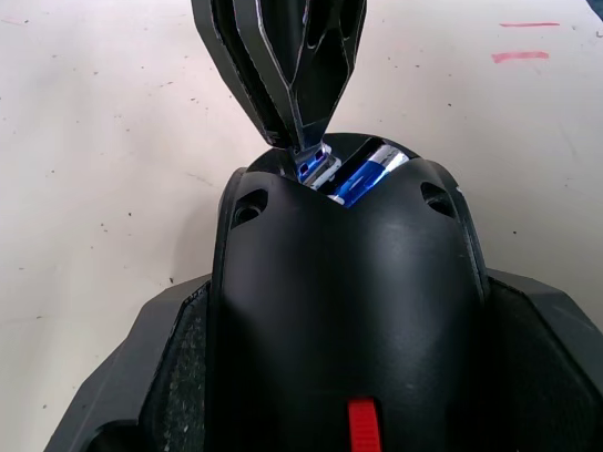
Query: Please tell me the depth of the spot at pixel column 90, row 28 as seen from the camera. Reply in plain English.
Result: The depth of the spot at pixel column 90, row 28 is 0.180 meters.
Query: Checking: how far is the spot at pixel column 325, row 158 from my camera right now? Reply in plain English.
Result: Along the camera's viewing axis, the spot at pixel column 325, row 158 is 0.100 meters out.
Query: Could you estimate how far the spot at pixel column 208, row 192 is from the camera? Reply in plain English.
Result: The distance from the camera to the spot at pixel column 208, row 192 comes out to 0.129 meters.
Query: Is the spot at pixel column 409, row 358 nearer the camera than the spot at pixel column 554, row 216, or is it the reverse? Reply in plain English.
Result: When the spot at pixel column 409, row 358 and the spot at pixel column 554, row 216 are compared by distance to the camera, the closer is the spot at pixel column 409, row 358.
